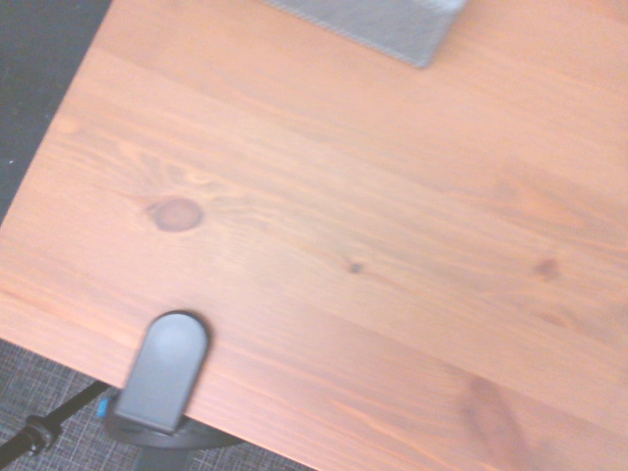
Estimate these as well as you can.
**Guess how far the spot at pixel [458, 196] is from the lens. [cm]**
roughly 36.1 centimetres

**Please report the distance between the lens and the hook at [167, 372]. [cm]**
roughly 35.1 centimetres

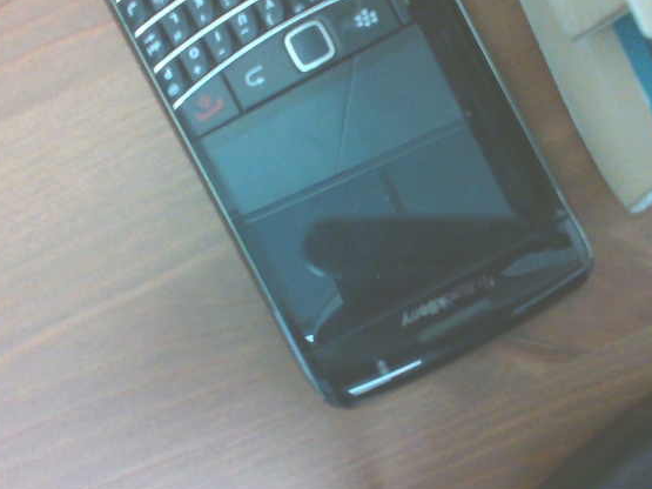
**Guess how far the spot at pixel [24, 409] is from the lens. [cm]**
roughly 14.4 centimetres

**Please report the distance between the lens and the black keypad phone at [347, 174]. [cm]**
roughly 13.2 centimetres

